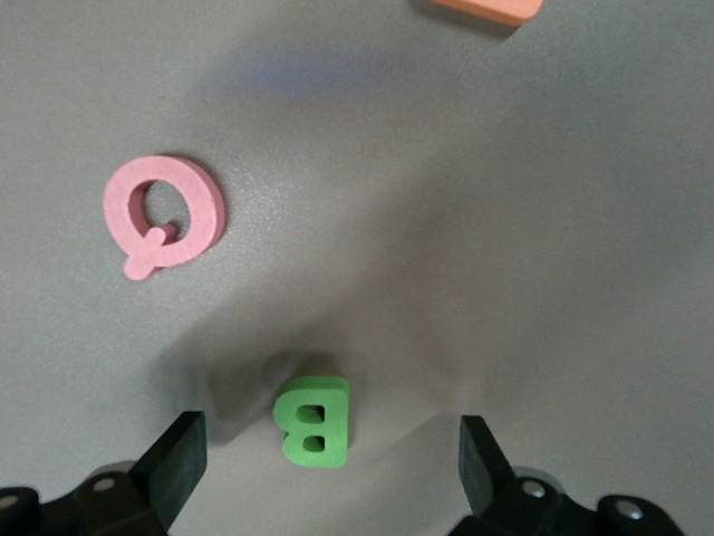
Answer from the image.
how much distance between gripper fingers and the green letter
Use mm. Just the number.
22
